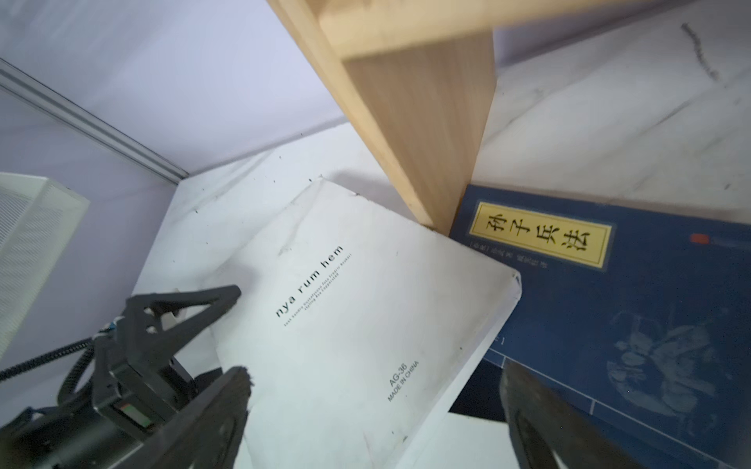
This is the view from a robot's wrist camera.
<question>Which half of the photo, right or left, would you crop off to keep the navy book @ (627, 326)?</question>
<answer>Left</answer>
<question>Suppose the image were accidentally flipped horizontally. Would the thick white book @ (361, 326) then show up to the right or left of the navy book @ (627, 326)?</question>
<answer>Right</answer>
